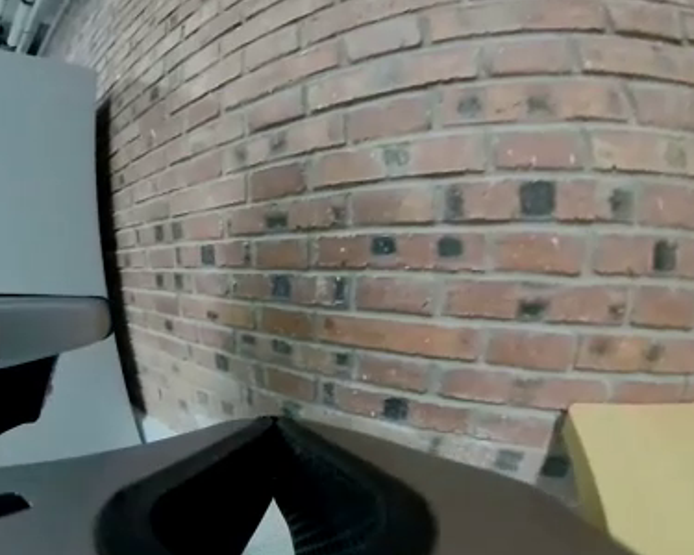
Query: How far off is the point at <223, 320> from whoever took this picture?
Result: approx. 521 mm
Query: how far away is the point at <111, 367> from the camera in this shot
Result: approx. 617 mm
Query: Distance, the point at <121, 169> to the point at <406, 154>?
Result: approx. 753 mm
